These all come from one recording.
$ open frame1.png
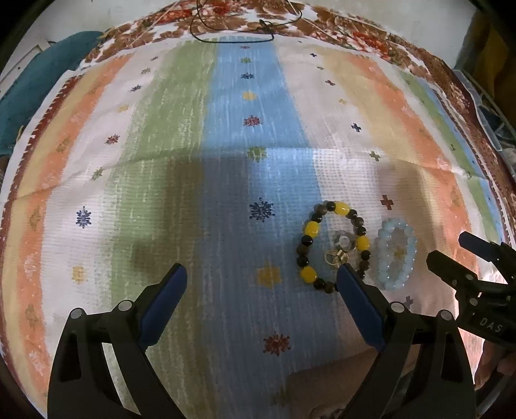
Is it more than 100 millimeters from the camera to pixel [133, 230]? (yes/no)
yes

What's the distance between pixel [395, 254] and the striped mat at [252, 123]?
roughly 215 millimeters

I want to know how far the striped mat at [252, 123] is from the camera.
roughly 215 millimeters

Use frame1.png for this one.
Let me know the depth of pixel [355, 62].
roughly 340 millimeters

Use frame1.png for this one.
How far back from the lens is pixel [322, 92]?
roughly 256 millimeters

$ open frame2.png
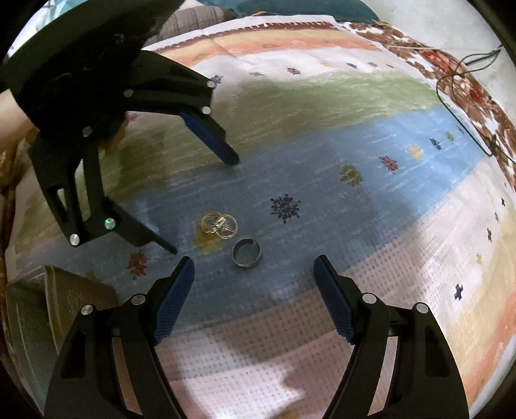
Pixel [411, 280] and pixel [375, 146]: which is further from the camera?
pixel [375, 146]

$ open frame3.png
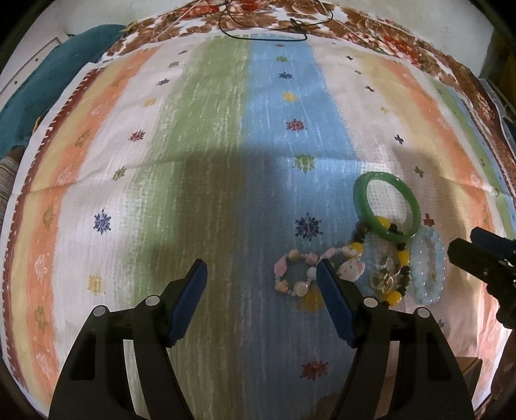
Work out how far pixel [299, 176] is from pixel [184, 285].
roughly 129 millimeters

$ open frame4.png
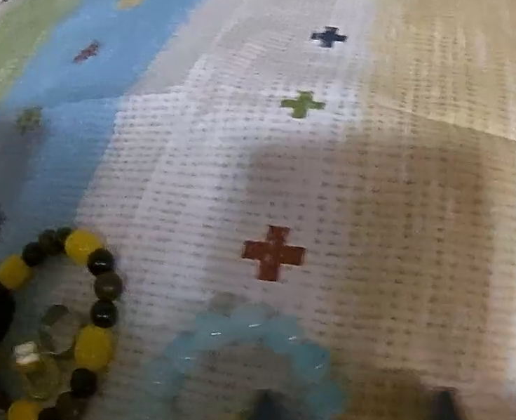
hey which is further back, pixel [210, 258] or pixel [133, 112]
pixel [133, 112]

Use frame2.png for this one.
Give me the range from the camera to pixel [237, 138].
roughly 167 millimeters

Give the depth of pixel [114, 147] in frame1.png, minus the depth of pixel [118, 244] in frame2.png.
59 millimeters

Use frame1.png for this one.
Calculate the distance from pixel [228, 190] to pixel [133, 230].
roughly 97 millimeters

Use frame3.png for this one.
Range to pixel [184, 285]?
roughly 84 millimeters

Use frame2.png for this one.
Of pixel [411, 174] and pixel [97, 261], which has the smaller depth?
pixel [97, 261]

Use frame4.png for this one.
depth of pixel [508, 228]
roughly 123 millimeters

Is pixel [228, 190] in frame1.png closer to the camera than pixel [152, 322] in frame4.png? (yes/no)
no

